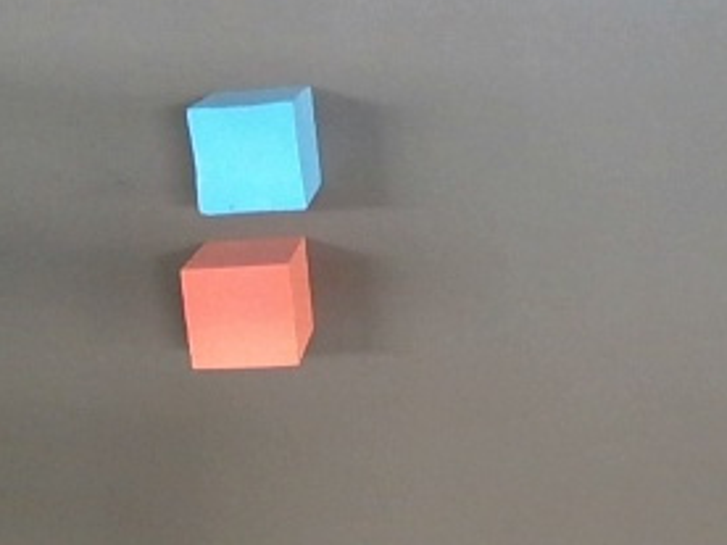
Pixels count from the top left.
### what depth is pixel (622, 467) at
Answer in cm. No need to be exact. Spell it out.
Sixty-five centimetres.

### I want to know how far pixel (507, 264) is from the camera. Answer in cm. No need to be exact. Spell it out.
Sixty-two centimetres.

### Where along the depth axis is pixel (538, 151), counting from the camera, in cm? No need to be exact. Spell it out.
Fifty-nine centimetres.

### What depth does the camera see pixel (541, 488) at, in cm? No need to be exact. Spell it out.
Sixty-six centimetres.

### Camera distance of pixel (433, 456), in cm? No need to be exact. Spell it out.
Sixty-six centimetres.

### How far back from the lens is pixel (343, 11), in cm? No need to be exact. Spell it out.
Fifty-eight centimetres.

